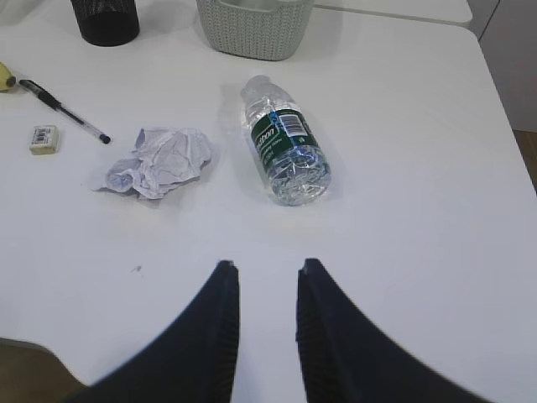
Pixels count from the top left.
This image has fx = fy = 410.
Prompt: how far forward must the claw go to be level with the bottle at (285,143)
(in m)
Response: 0.277 meters

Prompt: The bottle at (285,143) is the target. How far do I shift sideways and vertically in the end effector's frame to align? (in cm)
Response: right: 2.4 centimeters and down: 5.3 centimeters

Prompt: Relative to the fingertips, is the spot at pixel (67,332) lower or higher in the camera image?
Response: lower

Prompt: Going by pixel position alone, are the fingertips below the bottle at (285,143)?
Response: yes

